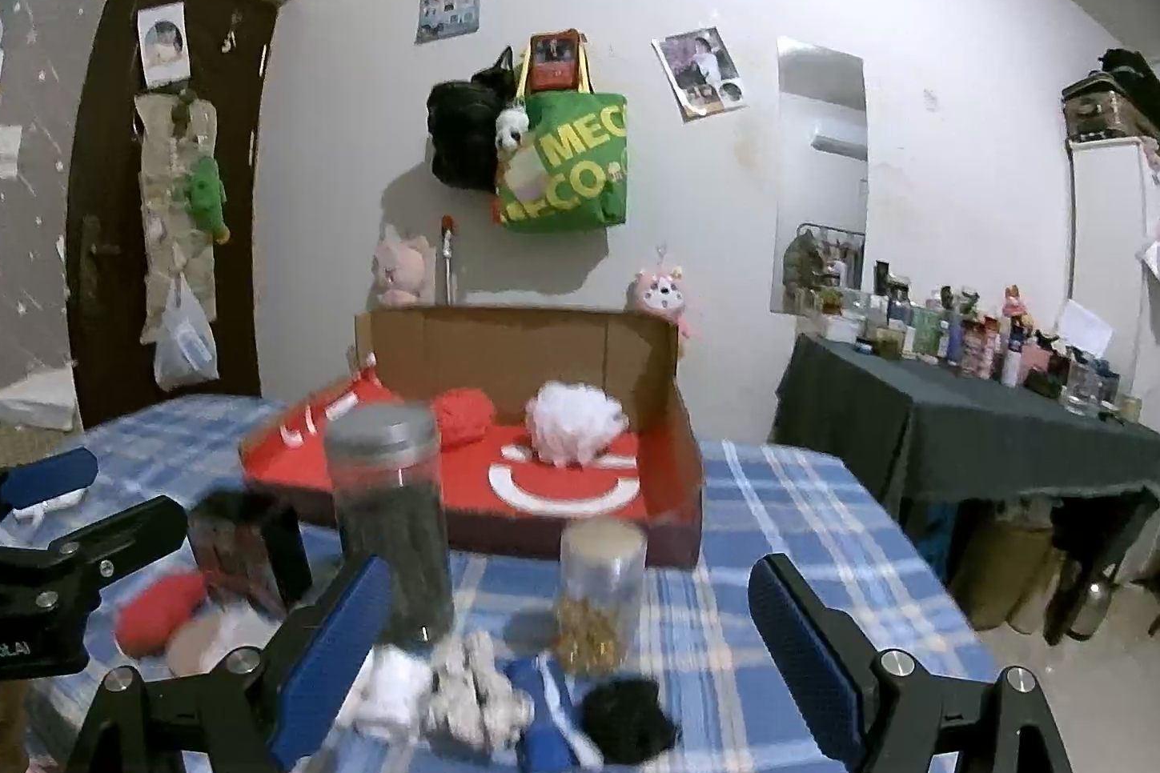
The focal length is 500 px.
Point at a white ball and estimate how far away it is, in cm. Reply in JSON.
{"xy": [574, 411], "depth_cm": 47.0}
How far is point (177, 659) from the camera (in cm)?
18.5
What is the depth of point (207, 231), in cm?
116.2
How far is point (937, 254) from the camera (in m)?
1.176
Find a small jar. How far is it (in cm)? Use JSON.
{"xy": [600, 594], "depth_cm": 21.4}
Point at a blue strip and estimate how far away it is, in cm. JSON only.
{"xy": [547, 722], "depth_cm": 18.8}
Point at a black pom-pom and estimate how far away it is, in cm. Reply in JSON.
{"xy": [626, 718], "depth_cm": 17.8}
